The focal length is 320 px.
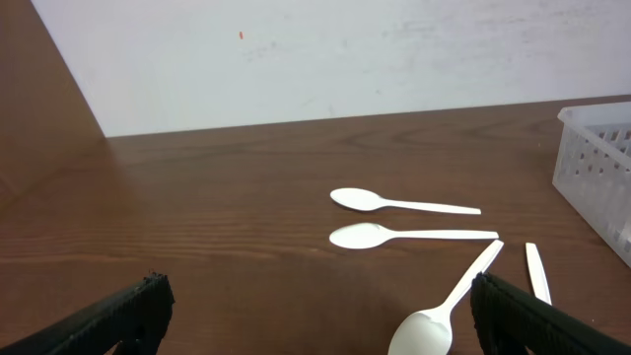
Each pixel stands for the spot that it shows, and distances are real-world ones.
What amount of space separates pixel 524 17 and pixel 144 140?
70.0 centimetres

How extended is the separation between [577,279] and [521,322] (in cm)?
27.0

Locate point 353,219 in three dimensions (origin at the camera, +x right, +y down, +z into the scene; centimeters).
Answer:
(4.1, 4.7, 36.7)

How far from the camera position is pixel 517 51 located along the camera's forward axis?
50.7 cm

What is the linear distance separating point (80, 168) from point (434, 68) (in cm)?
64.4

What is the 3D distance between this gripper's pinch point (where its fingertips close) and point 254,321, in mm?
206

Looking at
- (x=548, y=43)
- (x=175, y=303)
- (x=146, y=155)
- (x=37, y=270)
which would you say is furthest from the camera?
(x=146, y=155)

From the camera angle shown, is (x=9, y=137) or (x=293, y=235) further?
(x=9, y=137)

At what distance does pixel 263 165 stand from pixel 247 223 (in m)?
0.134

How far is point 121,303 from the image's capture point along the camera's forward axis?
0.074 metres

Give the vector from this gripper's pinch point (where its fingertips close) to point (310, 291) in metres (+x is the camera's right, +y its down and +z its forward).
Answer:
(-0.006, 0.070, 0.197)

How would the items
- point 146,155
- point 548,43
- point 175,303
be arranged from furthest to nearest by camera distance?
point 146,155 > point 548,43 > point 175,303

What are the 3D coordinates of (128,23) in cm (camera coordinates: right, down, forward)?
(-32.1, -26.3, 53.8)

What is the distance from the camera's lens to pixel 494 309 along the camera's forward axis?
82 millimetres

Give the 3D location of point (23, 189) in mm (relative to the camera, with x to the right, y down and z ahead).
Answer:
(-481, 19, 517)

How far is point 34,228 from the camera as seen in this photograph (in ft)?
1.415

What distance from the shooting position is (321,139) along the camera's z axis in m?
0.542

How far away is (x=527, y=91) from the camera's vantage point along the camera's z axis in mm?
542

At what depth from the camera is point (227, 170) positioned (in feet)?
1.635

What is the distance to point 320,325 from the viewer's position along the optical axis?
263 millimetres

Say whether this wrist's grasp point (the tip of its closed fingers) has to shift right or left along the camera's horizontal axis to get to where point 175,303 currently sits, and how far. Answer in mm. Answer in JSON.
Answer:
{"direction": "left", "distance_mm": 132}

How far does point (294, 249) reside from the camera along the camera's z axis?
339 mm

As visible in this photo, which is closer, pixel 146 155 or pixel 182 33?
pixel 182 33

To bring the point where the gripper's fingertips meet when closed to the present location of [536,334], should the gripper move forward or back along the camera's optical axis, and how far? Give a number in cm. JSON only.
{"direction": "back", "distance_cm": 2.9}

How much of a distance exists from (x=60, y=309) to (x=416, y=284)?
0.343 m

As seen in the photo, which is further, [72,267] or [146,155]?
[146,155]

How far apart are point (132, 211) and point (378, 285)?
345mm
